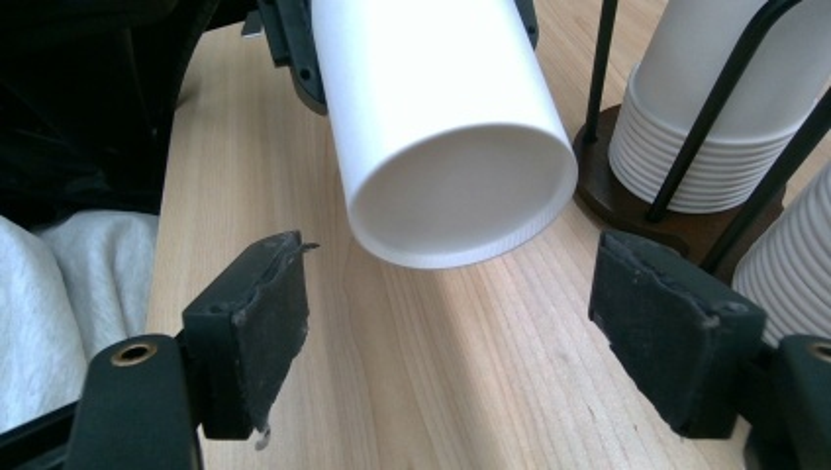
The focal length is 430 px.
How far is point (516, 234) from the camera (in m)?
0.119
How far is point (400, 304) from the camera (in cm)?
22.4
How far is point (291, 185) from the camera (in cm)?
29.0
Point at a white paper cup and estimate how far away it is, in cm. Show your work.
Location: (457, 157)
Edge pixels: (336, 142), (552, 102)
Size in the image = √((552 − 336)² + (142 − 102)²) = 220 px
Physical size ≈ 5.1 cm
Distance = focal length × physical size ÷ size in the image = 430 × 5.1 ÷ 220 = 10.0 cm
